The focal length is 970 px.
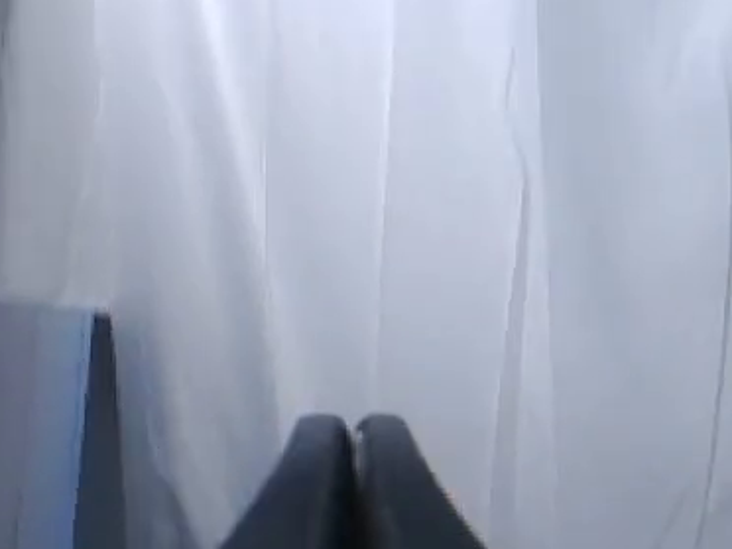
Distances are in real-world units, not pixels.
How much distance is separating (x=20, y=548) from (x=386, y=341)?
423 millimetres

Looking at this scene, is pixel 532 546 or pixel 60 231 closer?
pixel 532 546

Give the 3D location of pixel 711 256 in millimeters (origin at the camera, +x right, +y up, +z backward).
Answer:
(283, 15, -805)

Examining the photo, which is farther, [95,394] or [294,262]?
[95,394]

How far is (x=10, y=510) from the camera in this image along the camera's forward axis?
0.95 metres

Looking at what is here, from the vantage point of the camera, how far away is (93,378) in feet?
3.07

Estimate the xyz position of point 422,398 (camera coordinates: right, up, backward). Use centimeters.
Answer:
(4.7, -10.5, -83.0)

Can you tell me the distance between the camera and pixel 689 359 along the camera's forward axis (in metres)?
0.81

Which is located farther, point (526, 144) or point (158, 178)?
point (158, 178)

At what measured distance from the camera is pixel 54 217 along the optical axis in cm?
91.5

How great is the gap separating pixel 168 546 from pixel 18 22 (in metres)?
0.51

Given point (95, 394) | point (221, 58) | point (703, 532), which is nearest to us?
point (703, 532)

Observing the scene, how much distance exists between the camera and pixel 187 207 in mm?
894

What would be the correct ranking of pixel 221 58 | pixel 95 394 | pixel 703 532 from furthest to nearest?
pixel 95 394 > pixel 221 58 > pixel 703 532

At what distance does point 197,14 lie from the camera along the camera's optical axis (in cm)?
86.7

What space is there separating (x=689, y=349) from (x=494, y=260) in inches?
6.78

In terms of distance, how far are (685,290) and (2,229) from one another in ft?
2.02

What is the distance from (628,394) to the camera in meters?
0.81

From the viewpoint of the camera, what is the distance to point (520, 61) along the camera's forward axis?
2.666ft

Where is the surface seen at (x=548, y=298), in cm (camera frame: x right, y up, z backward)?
(15.2, -1.9, -81.6)

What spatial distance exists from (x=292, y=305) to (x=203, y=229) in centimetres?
11.5

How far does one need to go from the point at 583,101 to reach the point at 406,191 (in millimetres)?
166

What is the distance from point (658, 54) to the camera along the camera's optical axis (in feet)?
2.67
